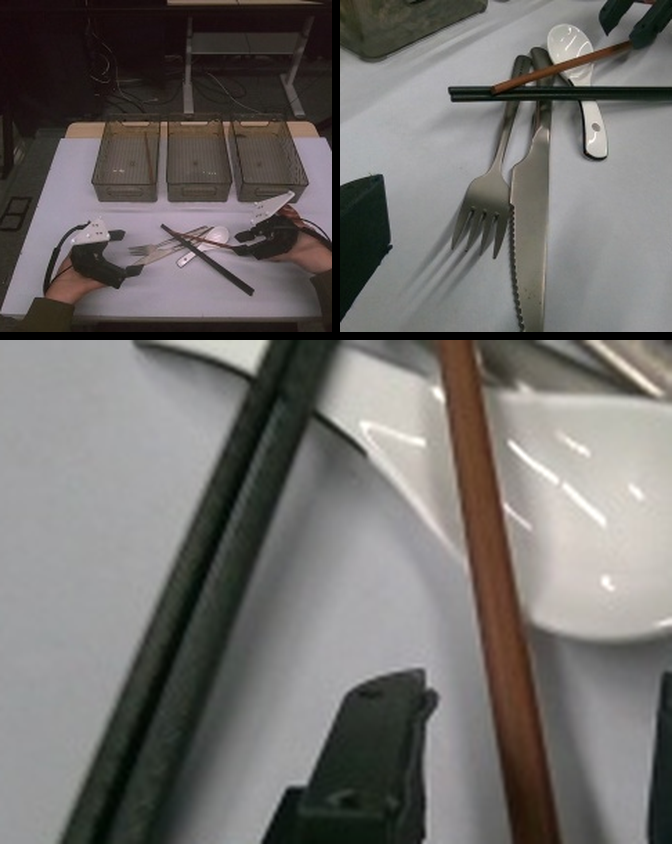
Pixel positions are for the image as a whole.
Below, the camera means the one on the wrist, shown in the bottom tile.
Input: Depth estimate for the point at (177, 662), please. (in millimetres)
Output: 137 mm
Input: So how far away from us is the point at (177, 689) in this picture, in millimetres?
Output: 135 mm
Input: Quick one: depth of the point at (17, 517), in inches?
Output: 6.8 in
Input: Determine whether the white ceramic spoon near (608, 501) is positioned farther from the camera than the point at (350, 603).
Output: no
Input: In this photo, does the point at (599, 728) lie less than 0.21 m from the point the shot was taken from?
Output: yes
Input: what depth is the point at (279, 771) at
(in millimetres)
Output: 135 mm
